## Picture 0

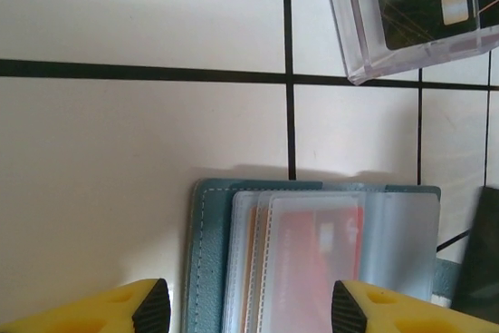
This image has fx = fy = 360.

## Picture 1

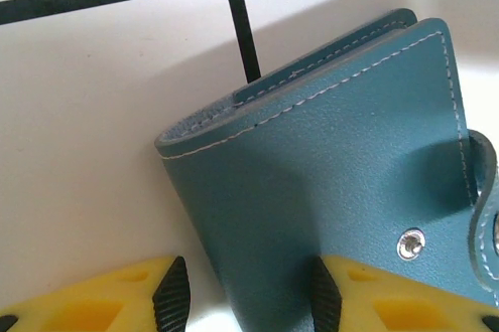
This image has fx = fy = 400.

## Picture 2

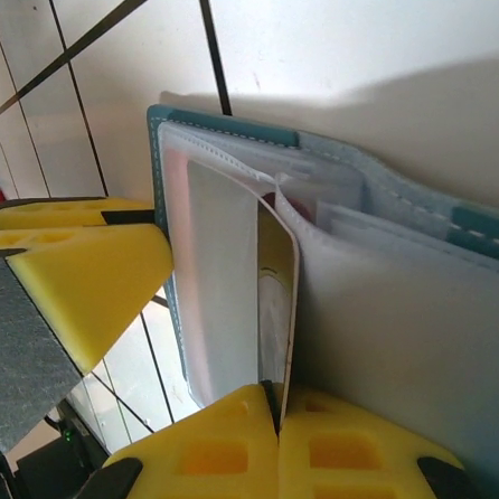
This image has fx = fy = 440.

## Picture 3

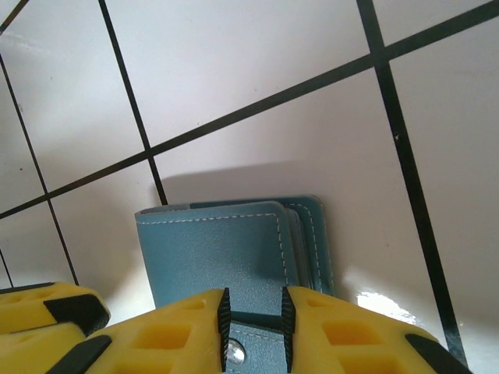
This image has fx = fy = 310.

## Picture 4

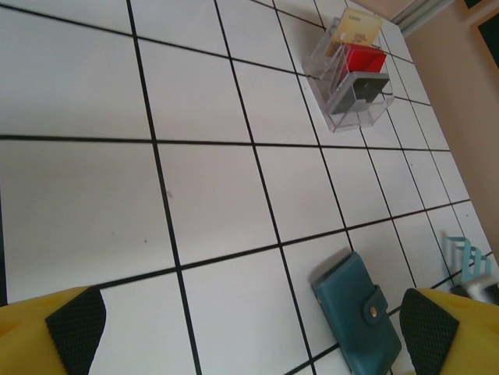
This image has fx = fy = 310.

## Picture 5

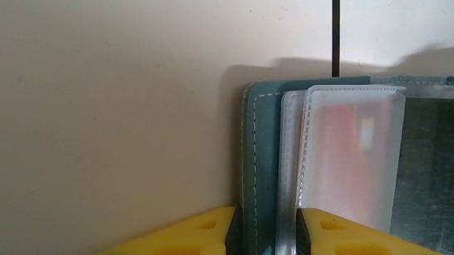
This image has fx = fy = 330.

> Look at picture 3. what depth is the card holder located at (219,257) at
Along the camera's viewing axis, the card holder located at (219,257) is 101 mm out.
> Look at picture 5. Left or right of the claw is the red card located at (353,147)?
The red card located at (353,147) is positioned to the gripper's right.
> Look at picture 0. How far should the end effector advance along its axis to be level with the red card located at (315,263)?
Projected onto the approach axis, the distance from the fingertips to the red card located at (315,263) comes to 35 mm.
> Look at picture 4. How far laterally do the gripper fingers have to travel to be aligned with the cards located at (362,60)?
Compared with the fingertips, the cards located at (362,60) sit off to the side by 138 mm to the right.
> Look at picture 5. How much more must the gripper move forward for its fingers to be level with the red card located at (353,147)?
The forward distance from the fingertips along the gripper's axis to the red card located at (353,147) is 20 mm.
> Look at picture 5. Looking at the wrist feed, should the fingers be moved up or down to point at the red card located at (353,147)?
Judging by the wrist camera, the tool tip reaches alignment with the red card located at (353,147) by moving up.
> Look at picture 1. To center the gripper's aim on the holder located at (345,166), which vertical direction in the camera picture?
In the wrist camera frame, the gripper points at the holder located at (345,166) by going up.
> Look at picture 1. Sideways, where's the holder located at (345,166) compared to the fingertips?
The left/right displacement of the holder located at (345,166) relative to the tool tip is 22 mm to the right.
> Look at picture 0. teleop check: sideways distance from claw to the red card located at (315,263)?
Relative to the jaws, the side-to-side position of the red card located at (315,263) is 25 mm to the right.
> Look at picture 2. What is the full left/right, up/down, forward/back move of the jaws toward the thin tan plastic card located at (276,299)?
The end effector reaches the thin tan plastic card located at (276,299) with its fingertips after moving 0 mm to the left, 23 mm up and 8 mm forward.
